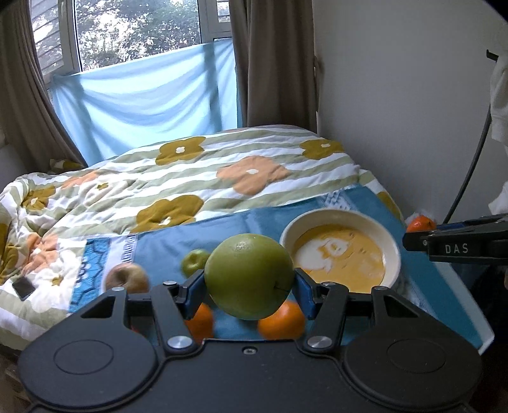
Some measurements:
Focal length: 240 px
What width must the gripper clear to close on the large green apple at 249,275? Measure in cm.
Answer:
Best guess: 4.8 centimeters.
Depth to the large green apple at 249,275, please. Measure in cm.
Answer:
11.8 centimeters from the camera.
